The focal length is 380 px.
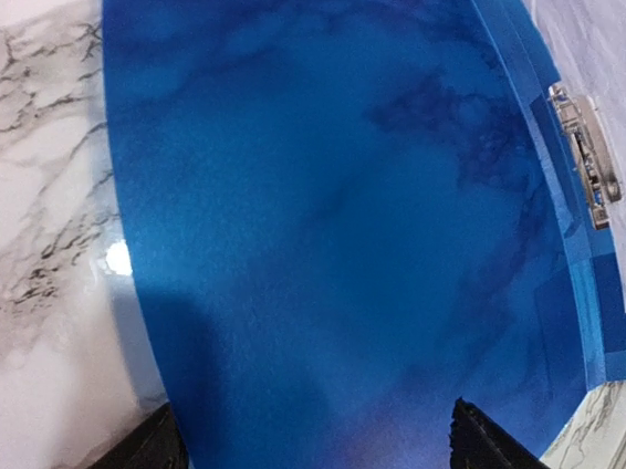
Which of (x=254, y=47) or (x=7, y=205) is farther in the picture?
(x=254, y=47)

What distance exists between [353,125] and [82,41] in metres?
0.108

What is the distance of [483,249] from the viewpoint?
6.57 inches

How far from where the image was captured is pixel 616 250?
183 millimetres

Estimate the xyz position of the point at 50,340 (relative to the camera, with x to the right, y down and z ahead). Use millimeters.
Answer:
(-73, 29, 85)

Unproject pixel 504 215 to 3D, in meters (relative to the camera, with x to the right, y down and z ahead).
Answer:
(0.101, -0.010, 0.181)

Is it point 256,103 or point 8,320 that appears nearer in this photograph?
point 8,320

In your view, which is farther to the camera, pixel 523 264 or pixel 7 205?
pixel 523 264

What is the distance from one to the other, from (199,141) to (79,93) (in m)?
0.045

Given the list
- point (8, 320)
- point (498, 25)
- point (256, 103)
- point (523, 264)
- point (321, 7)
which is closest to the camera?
point (8, 320)

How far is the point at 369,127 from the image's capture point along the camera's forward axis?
0.149 meters

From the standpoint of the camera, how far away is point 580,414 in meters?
0.192

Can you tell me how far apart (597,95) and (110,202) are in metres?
0.248

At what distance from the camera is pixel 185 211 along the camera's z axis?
11.0 centimetres

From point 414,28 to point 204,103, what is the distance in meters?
0.130

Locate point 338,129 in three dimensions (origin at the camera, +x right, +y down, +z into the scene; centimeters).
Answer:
(1.0, -4.0, 14.2)

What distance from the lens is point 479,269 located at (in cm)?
16.3

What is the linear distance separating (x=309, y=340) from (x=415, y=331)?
0.150 feet

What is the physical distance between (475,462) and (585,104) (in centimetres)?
20.9

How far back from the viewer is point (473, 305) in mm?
157

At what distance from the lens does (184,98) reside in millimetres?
116

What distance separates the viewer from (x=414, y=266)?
0.145m

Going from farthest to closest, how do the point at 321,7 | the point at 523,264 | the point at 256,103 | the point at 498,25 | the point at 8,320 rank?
the point at 498,25 > the point at 523,264 > the point at 321,7 > the point at 256,103 > the point at 8,320
